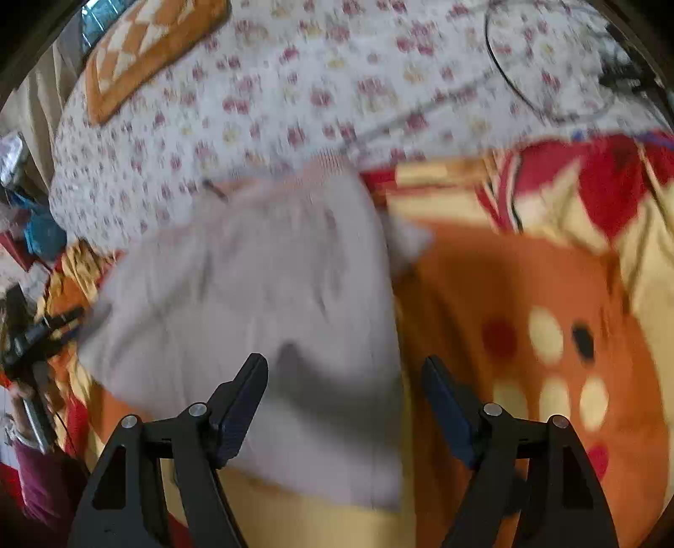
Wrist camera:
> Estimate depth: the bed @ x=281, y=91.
Approximately 10.4 inches
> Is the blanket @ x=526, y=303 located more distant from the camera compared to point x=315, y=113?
Nope
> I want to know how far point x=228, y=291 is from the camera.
Approximately 7.4 inches
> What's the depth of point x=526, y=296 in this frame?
Approximately 6.4 inches
